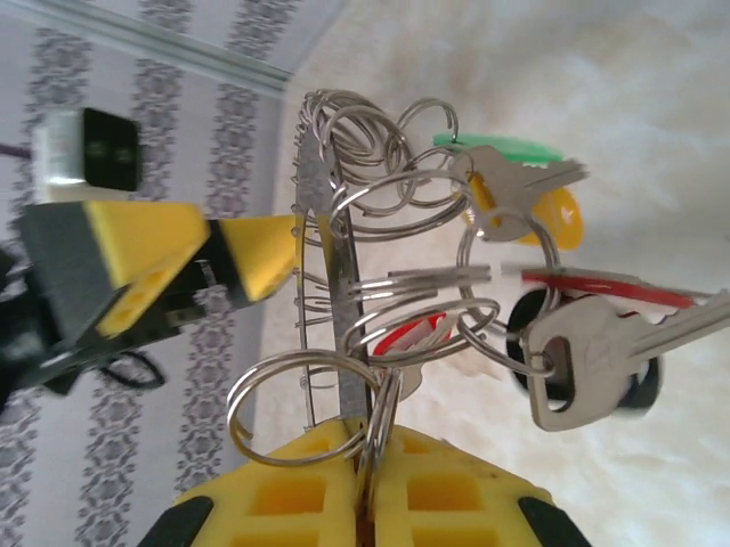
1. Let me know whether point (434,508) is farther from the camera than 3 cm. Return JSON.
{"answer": true}
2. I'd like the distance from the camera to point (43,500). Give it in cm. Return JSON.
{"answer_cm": 64.4}
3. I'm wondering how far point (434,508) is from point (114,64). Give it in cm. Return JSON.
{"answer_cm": 85.9}
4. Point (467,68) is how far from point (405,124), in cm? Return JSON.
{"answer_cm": 7.1}
